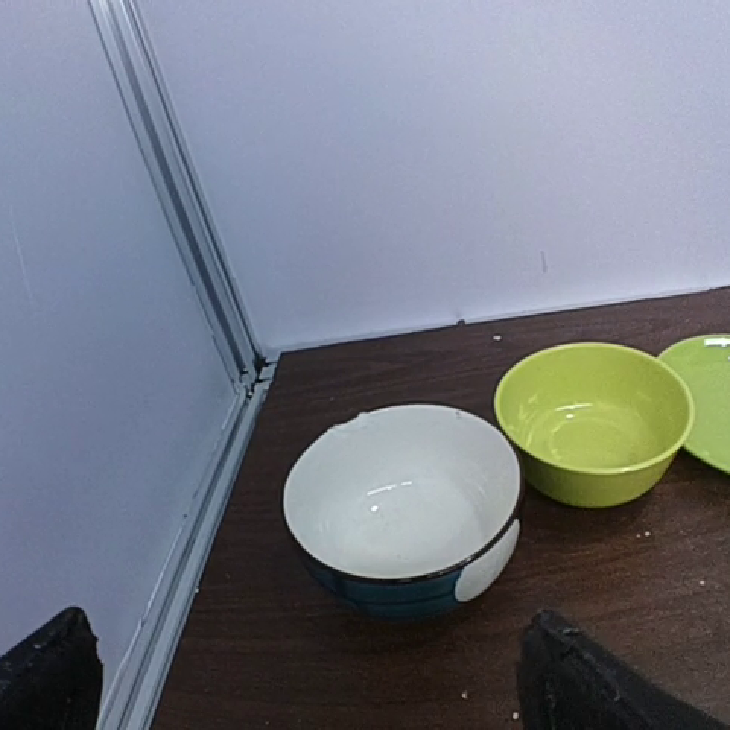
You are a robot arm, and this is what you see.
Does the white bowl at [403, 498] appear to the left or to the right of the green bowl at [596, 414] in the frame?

left

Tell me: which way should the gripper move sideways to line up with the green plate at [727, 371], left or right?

right

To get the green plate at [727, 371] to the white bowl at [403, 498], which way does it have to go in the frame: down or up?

down

